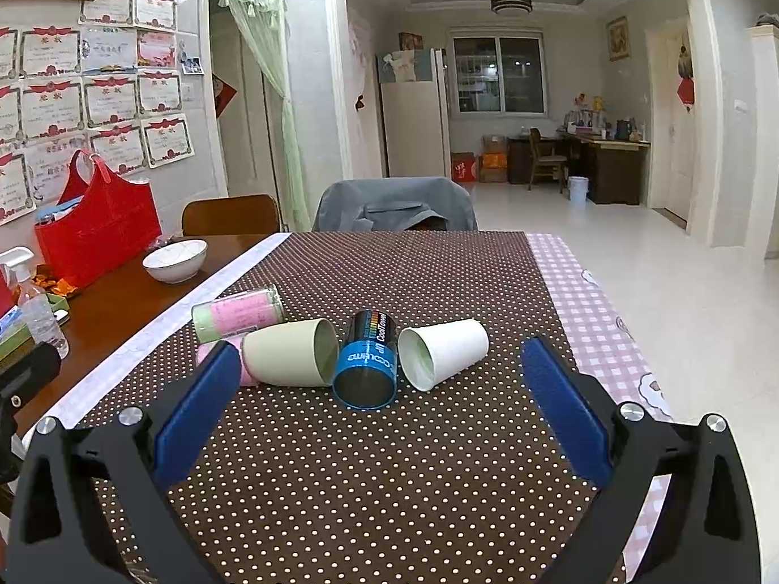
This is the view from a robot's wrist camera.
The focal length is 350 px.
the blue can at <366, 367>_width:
6.2 cm
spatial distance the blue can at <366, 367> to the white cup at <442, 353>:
7.9 cm
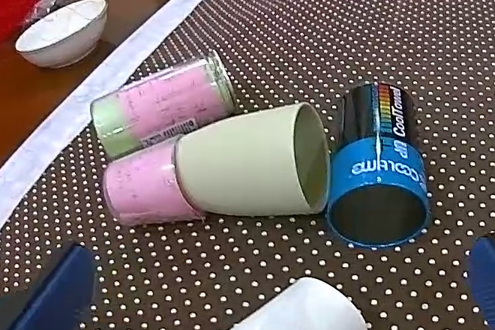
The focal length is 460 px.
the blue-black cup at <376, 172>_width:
6.0 cm
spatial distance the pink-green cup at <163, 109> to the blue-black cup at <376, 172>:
21.5 cm
